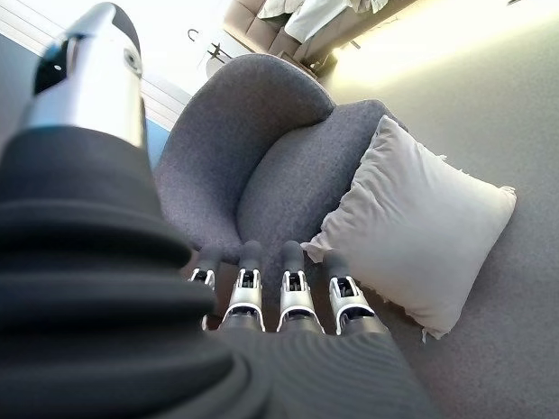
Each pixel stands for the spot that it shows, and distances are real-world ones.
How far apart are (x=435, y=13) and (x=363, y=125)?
937mm

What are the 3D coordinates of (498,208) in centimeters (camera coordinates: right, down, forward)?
(47.1, -0.4, 65.4)

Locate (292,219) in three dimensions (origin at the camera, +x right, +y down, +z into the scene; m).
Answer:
(0.033, 0.027, 0.746)

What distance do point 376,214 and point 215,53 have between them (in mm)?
1870

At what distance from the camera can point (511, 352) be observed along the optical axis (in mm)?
598

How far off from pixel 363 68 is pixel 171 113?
1295 millimetres

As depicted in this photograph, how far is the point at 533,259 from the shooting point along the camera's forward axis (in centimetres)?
63.4

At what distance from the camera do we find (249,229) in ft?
3.013

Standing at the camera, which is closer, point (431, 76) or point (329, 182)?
point (329, 182)

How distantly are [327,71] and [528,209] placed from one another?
1664 millimetres

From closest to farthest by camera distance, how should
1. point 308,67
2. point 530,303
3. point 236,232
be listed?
point 530,303 → point 236,232 → point 308,67

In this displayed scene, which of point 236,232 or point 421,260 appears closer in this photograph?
point 421,260

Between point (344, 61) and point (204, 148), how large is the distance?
1.248m

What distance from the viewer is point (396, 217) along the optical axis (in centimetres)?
62.5

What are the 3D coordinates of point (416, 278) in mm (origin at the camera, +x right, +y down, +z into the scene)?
(296, 151, 653)

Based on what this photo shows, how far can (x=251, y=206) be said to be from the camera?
3.282ft

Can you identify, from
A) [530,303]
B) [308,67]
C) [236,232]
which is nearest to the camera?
[530,303]

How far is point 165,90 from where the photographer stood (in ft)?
6.154

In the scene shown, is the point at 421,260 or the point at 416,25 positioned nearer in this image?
the point at 421,260

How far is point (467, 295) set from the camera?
0.650 metres

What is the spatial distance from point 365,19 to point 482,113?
2.927 ft

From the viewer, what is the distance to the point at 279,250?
2.417 feet

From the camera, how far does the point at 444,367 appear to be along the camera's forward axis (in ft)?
2.216
